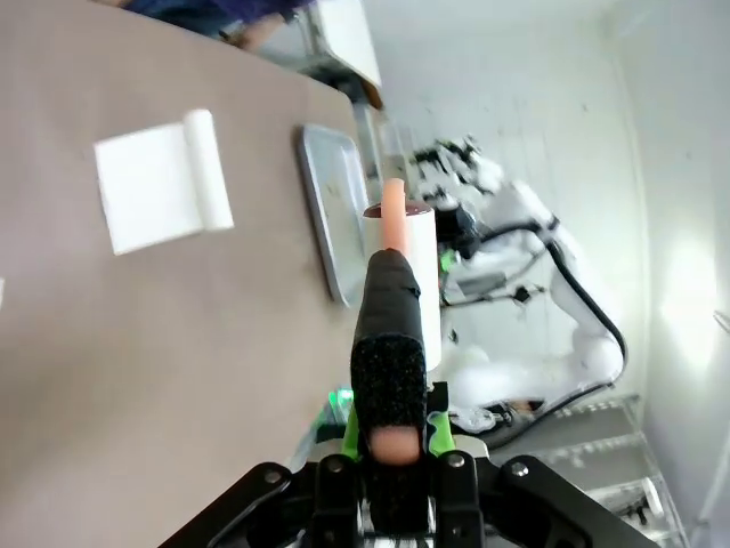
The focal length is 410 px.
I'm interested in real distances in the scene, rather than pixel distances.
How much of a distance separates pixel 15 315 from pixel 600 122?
13.004ft

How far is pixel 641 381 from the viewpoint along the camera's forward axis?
3.600 metres

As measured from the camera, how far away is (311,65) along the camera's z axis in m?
1.303

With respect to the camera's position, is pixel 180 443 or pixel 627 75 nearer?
pixel 180 443

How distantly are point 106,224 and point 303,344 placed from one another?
0.386m

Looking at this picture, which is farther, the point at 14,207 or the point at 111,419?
the point at 111,419

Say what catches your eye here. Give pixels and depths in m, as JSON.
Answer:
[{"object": "white stand", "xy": [397, 274], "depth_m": 0.134}]

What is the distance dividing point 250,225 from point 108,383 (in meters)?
0.301

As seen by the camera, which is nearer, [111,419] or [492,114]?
[111,419]

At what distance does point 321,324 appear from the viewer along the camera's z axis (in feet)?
2.342

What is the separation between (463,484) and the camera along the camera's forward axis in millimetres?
89

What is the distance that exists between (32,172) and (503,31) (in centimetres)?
379.5

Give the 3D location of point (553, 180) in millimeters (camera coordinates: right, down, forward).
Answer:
(1685, -884, 3369)

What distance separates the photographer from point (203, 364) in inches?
16.44

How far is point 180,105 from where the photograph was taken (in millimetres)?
422

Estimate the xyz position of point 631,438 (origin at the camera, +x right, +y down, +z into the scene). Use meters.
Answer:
(2.595, 1.547, 3.244)

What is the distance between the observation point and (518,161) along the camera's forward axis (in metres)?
3.421

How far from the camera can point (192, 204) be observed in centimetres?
34.3
